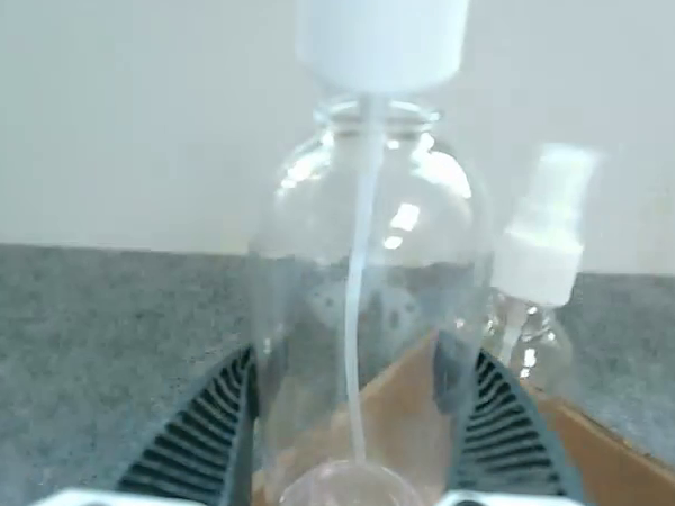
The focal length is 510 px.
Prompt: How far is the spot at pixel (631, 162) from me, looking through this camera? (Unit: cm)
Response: Approx. 31.1 centimetres.

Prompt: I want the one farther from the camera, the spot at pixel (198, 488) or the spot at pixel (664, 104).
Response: The spot at pixel (664, 104).

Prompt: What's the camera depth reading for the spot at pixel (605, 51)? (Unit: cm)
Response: Approx. 27.6 centimetres.

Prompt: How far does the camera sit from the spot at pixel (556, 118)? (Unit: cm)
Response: Approx. 29.9 centimetres.

